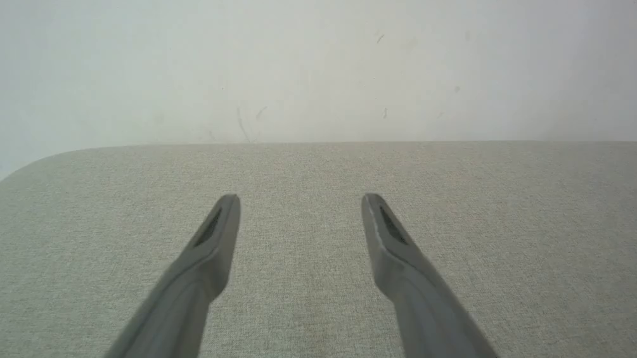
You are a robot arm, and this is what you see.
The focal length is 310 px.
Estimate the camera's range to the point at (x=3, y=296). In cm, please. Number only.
21.2
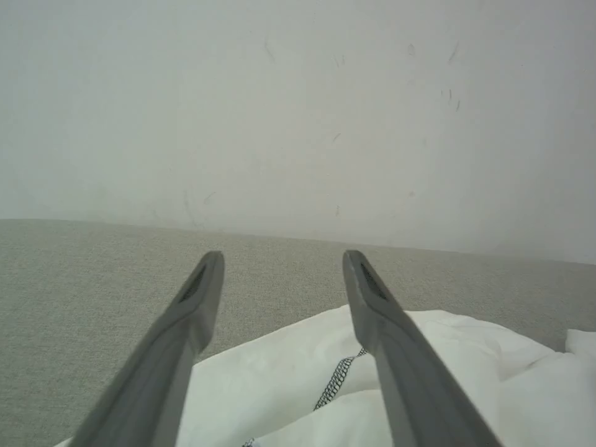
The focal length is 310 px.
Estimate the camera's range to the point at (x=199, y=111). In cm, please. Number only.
45.5
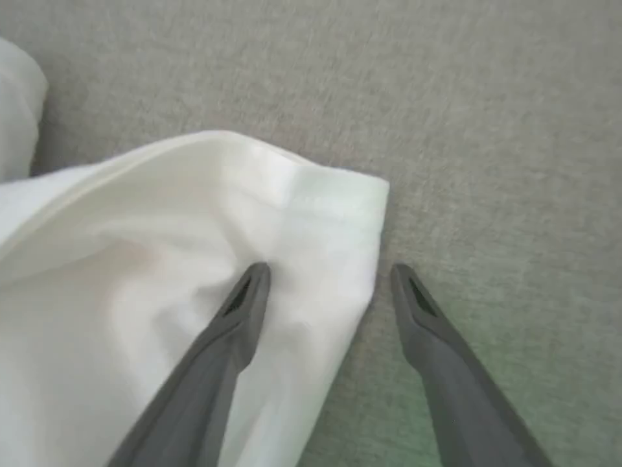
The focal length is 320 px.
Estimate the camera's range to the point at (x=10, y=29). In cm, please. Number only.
14.3
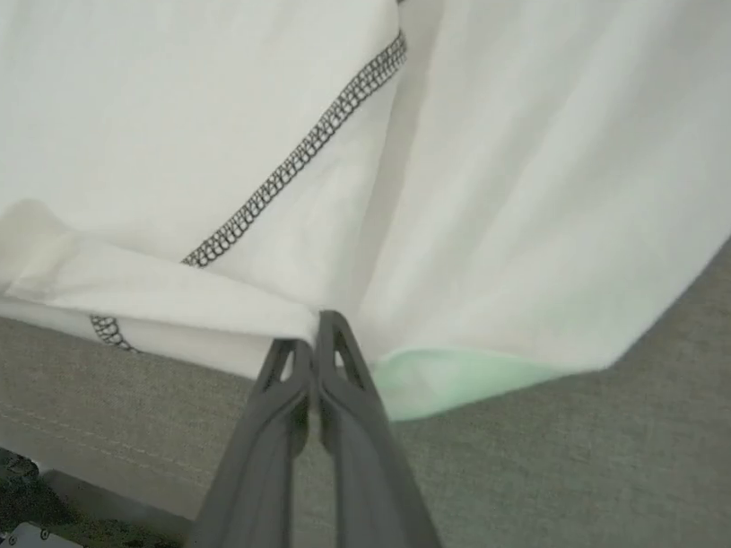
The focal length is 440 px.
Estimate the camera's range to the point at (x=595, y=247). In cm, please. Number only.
12.7
